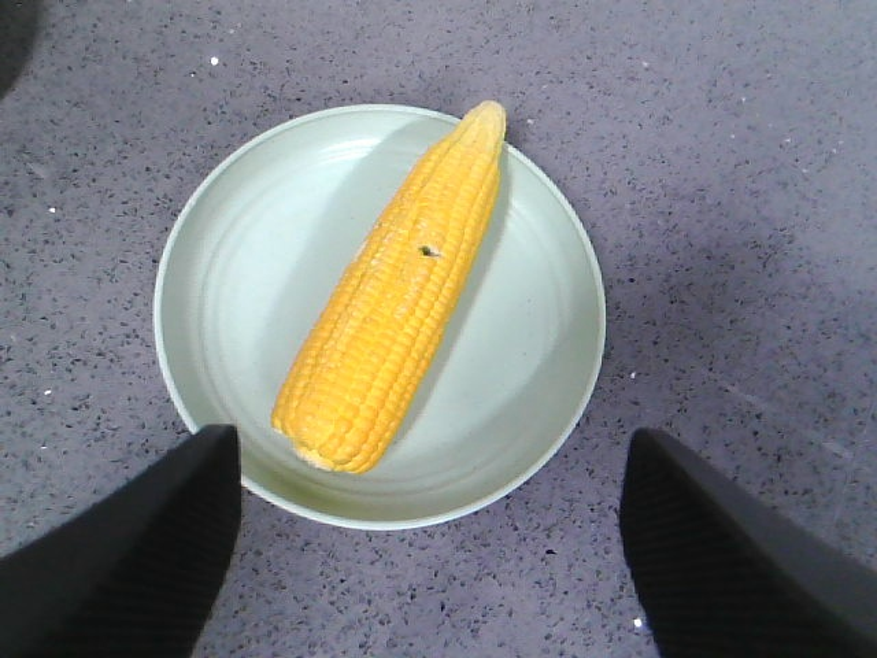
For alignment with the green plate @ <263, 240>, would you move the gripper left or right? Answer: left
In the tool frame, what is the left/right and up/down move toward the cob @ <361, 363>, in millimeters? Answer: left 28 mm, then down 40 mm
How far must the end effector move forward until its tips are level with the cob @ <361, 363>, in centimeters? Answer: 12.2 cm
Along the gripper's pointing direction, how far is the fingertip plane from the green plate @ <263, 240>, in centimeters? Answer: 18.8 cm
